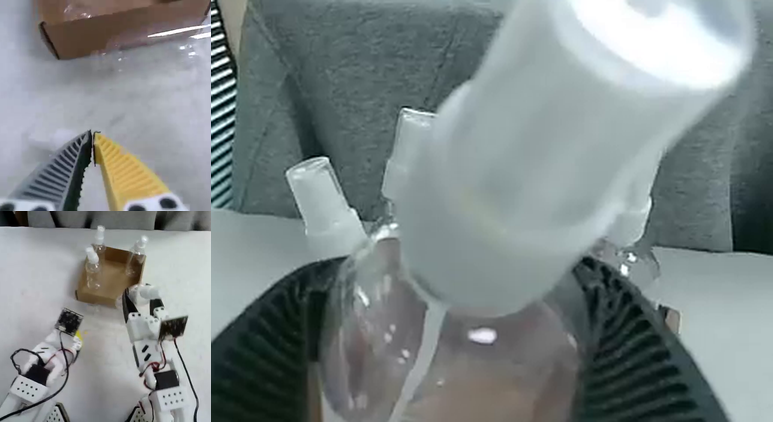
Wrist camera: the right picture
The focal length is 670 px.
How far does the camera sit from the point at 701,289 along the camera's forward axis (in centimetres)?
44.9

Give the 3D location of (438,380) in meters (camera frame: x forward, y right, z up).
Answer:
(0.101, -0.008, -0.025)

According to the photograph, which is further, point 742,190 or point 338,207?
point 742,190

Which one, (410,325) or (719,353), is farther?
(719,353)

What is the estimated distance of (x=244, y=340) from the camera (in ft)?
0.309

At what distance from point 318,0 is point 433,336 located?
407 millimetres

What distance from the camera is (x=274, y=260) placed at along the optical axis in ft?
1.613

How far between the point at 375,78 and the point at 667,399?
0.390 meters

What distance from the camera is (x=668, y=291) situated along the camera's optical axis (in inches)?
17.61

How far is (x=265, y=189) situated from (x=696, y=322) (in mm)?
332

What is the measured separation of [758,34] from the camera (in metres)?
0.379

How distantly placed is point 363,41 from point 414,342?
0.376 m

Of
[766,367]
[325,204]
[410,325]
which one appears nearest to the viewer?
[410,325]

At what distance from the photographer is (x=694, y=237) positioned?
47.2 centimetres

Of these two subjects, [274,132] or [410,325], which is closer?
[410,325]

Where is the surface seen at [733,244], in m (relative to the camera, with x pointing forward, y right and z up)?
(0.481, 0.167, -0.023)

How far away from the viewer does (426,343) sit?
10.0cm

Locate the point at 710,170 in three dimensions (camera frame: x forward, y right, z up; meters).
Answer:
(0.430, 0.137, 0.025)

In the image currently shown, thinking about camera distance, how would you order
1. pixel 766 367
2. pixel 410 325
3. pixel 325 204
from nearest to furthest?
pixel 410 325 → pixel 325 204 → pixel 766 367

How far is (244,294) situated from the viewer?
45.4cm

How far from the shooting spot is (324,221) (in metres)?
0.252
